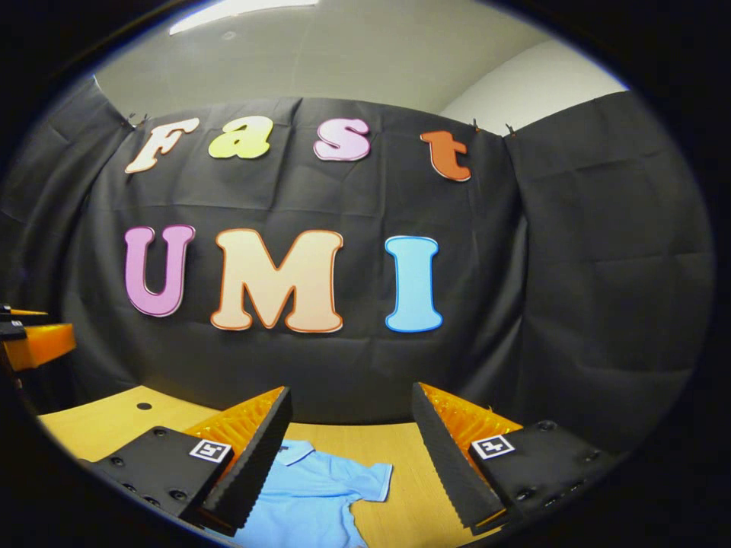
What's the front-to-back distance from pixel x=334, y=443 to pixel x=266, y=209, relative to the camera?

Around 6.2 inches deeper.

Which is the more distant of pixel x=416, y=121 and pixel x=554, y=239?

The farther one is pixel x=416, y=121.

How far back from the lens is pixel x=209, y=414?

It's 19.3 inches away.

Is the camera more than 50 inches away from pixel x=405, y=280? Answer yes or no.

no

